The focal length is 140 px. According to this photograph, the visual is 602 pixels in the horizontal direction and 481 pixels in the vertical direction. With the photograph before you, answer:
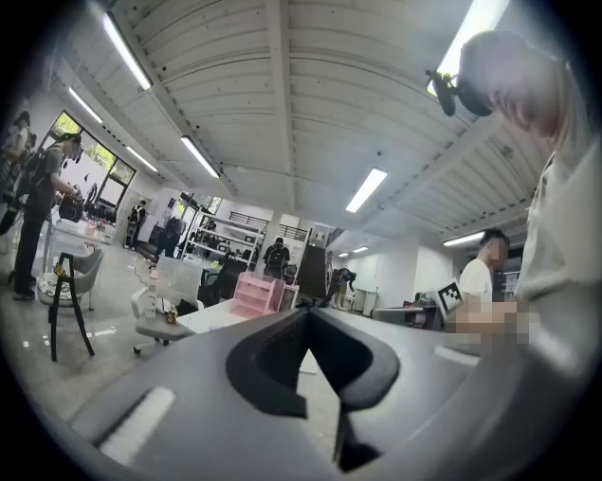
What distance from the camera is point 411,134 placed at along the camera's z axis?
117.4 cm

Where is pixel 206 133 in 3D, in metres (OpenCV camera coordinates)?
(-1.687, -1.895, 1.916)

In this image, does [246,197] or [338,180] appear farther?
[246,197]

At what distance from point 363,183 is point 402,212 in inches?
66.00

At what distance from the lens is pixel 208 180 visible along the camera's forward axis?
363.1 cm

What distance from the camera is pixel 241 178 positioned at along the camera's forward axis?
10.669ft

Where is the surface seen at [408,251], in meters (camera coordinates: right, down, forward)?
(2.775, 0.286, 3.199)

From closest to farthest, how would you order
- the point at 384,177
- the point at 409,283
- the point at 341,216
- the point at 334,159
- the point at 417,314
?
1. the point at 417,314
2. the point at 384,177
3. the point at 334,159
4. the point at 409,283
5. the point at 341,216

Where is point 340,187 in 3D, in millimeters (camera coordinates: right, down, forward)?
(772, -1043, 2627)

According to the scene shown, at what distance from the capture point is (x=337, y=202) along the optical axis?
10.446 feet

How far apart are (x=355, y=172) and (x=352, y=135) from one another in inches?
27.84

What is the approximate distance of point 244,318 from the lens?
2.741 ft

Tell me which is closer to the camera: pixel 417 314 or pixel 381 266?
pixel 417 314

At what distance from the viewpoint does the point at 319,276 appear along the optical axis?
6.55 meters

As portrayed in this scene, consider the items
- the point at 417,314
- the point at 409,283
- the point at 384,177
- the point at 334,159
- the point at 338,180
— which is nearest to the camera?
the point at 417,314

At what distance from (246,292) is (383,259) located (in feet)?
14.68

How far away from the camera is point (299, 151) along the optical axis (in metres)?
2.03

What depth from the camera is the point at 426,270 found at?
2740 mm

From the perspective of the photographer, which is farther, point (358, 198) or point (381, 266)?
point (381, 266)

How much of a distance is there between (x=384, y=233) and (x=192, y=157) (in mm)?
5425

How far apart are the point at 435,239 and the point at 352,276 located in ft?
8.22

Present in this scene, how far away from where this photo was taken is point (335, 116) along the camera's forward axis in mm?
1333

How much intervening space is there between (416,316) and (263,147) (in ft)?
8.82
